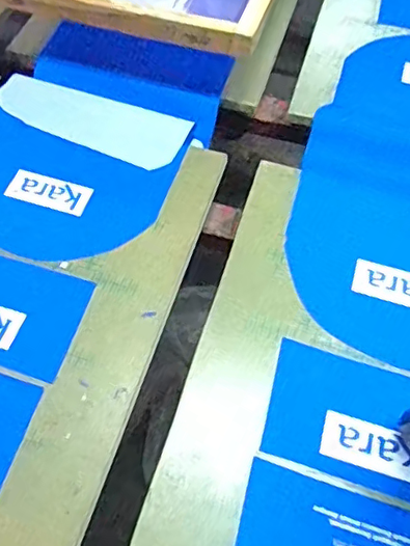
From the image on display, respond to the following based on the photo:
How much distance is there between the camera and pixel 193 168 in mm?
864

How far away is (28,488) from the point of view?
624 mm

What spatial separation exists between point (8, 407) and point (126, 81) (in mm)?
556

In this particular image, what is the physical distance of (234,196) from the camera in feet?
3.38

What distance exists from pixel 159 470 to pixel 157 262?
270 mm

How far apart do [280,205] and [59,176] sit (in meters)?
0.33

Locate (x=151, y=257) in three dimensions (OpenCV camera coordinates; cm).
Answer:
(-7.3, -2.0, 78.9)

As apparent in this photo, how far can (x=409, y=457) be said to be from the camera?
662mm

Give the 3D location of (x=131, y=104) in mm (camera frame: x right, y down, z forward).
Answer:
(-124, -284, 978)

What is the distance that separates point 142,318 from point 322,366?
0.23m

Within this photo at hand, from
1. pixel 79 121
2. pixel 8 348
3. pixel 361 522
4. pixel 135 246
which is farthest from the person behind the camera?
pixel 79 121

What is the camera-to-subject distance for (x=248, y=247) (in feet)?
2.60

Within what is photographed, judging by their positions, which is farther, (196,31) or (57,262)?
(196,31)

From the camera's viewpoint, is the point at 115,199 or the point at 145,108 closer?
the point at 115,199

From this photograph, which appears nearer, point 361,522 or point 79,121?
point 361,522

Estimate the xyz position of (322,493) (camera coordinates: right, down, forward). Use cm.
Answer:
(12.4, 23.4, 64.3)

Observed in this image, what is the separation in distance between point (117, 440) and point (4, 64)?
72.0 centimetres

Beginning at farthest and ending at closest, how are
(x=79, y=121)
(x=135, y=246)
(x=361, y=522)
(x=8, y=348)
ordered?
(x=79, y=121), (x=135, y=246), (x=8, y=348), (x=361, y=522)

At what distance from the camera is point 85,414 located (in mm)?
670

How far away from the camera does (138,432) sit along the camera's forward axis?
0.69 m

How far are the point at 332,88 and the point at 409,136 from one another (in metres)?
0.14

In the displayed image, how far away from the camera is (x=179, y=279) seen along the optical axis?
780 mm

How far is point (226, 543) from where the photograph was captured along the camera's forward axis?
0.61m
